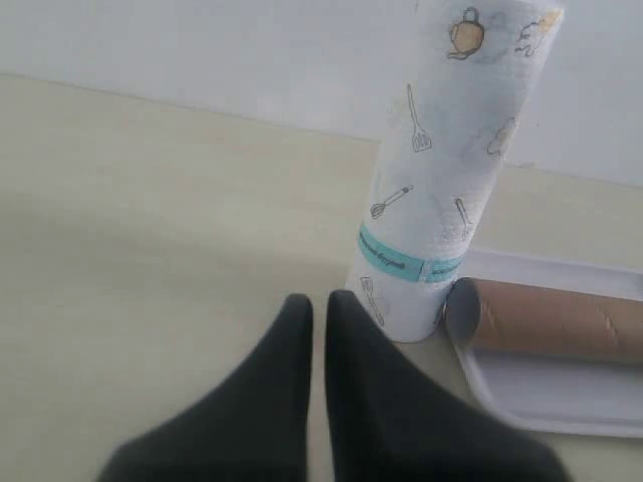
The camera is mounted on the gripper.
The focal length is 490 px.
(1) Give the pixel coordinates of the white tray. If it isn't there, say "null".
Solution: (543, 397)
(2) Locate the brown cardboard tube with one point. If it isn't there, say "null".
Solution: (553, 321)
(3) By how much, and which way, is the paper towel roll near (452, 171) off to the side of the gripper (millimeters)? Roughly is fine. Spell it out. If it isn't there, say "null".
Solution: right seventy-eight millimetres
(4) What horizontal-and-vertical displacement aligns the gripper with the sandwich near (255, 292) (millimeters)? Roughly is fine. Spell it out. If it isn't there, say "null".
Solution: null
